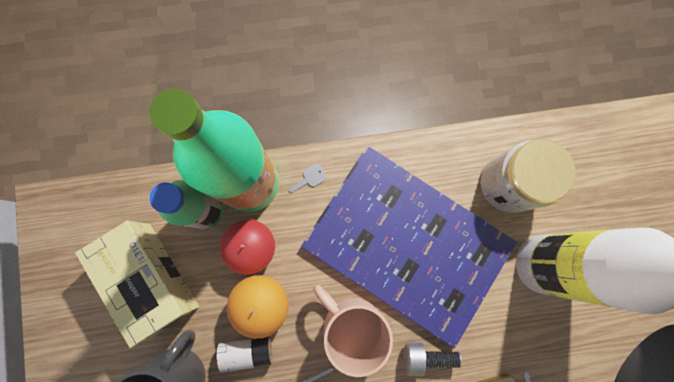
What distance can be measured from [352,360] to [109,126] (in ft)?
3.739

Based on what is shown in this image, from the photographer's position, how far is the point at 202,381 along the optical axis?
20.91 inches

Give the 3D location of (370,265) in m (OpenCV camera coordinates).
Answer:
(0.042, 0.093, 0.556)

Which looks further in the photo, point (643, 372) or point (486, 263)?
point (486, 263)

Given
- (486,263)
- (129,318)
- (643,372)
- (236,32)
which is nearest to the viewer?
(643,372)

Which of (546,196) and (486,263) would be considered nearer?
(546,196)

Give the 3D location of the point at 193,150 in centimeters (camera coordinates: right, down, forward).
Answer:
(-10.5, -3.0, 32.4)

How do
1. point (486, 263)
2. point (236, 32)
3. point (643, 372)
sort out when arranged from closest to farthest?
point (643, 372) → point (486, 263) → point (236, 32)

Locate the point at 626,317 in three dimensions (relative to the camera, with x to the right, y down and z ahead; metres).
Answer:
(0.375, 0.164, 0.573)

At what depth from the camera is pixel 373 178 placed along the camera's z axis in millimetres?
571

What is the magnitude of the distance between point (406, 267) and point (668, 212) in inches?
14.39

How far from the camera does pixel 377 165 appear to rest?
0.573 metres

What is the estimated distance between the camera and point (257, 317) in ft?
1.621

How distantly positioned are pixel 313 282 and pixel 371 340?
102mm

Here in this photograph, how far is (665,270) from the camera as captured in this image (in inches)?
13.78

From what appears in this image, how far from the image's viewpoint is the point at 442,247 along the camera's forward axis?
0.562 m

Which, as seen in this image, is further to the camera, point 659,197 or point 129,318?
point 659,197

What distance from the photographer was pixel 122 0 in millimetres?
1389

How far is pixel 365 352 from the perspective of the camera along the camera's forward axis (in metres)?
0.552

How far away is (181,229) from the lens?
0.569m

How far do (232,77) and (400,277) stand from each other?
101.5 centimetres

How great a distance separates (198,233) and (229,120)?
0.243 meters

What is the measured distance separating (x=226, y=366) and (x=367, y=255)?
0.213 meters
